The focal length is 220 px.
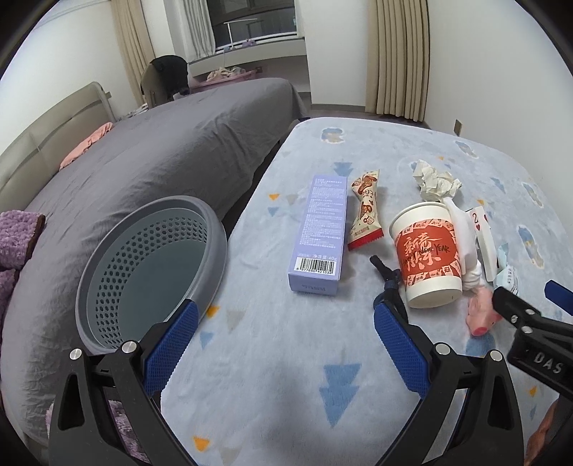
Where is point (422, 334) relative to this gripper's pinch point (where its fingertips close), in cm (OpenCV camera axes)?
(5.8, 0.5, -5.6)

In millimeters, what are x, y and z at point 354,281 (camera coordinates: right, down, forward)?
(66, 41, 205)

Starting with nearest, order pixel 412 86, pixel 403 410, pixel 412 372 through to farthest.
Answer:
pixel 412 372, pixel 403 410, pixel 412 86

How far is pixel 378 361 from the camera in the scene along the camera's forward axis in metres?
0.152

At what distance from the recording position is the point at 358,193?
0.268m

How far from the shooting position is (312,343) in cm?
17.1

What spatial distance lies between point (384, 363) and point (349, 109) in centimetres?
210.2

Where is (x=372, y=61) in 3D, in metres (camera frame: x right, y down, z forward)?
(0.684, -1.423, 1.215)

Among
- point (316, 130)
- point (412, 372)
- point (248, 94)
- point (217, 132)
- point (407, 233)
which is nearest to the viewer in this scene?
point (412, 372)

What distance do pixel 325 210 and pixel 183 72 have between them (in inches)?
86.41

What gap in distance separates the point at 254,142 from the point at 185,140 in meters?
0.313

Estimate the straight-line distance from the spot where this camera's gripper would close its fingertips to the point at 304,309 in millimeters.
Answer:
71

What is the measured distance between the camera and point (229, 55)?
5.485ft

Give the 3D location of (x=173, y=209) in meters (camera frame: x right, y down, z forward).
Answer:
(-0.186, -0.049, 0.323)

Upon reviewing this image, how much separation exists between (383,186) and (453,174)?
17.0cm

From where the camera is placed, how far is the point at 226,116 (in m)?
0.615

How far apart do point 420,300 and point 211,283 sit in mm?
195

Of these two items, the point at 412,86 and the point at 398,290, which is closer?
the point at 398,290

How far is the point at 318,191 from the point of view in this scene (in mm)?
251

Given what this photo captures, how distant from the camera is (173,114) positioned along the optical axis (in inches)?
30.25

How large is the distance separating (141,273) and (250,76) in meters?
2.366

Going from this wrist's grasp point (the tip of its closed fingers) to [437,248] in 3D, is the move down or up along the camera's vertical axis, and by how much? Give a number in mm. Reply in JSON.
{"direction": "up", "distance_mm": 27}

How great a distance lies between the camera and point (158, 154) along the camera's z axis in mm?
460

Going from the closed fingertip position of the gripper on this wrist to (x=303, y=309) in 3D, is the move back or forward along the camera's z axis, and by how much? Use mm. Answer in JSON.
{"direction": "forward", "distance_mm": 63}

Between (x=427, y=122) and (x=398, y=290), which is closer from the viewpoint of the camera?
(x=398, y=290)

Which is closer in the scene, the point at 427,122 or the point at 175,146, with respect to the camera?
the point at 175,146

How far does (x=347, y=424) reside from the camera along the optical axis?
121 millimetres
